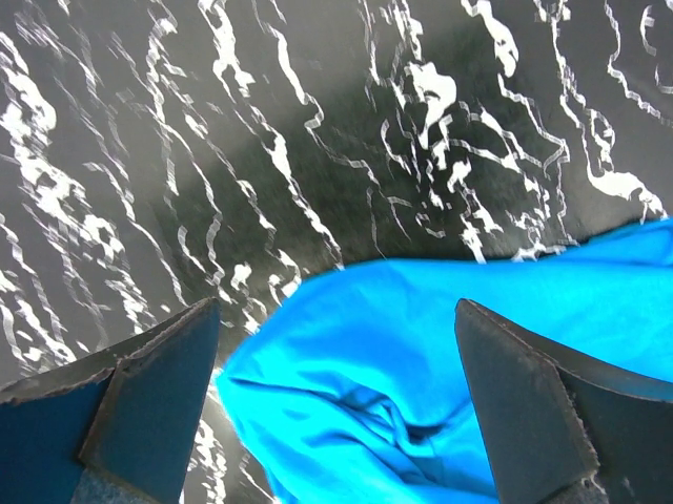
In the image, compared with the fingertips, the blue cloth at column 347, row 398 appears lower.
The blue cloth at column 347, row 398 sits 17 centimetres from the gripper's fingertips.
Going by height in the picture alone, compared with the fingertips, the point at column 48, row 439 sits lower.
